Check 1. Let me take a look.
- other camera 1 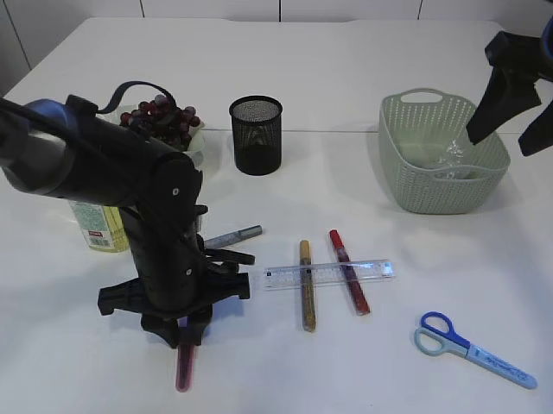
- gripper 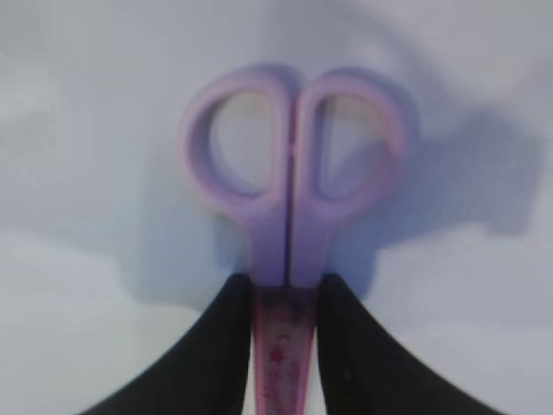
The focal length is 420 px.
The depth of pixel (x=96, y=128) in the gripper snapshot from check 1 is 102 millimeters.
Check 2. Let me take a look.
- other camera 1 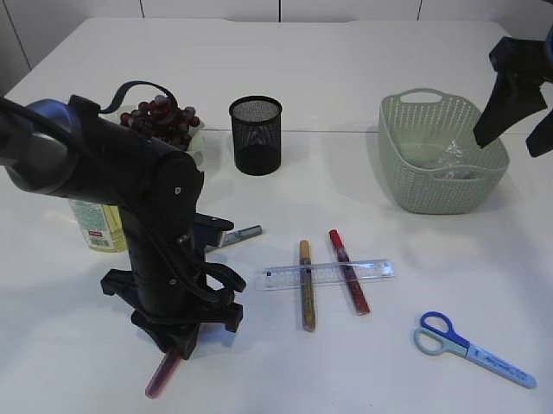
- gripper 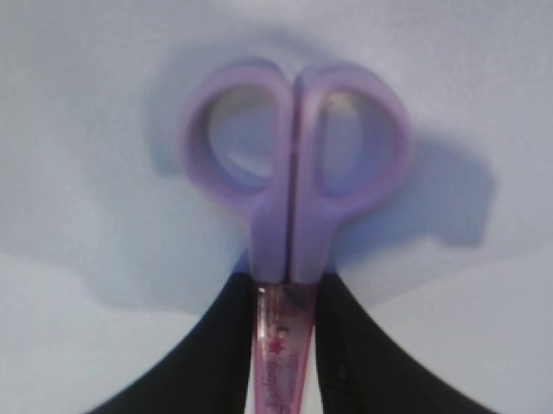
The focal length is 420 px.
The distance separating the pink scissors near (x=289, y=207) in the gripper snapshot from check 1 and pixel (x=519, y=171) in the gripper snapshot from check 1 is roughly 57 millimeters.
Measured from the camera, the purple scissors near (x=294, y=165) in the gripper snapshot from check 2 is 98 millimeters away.
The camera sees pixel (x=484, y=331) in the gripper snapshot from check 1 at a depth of 123 millimeters.
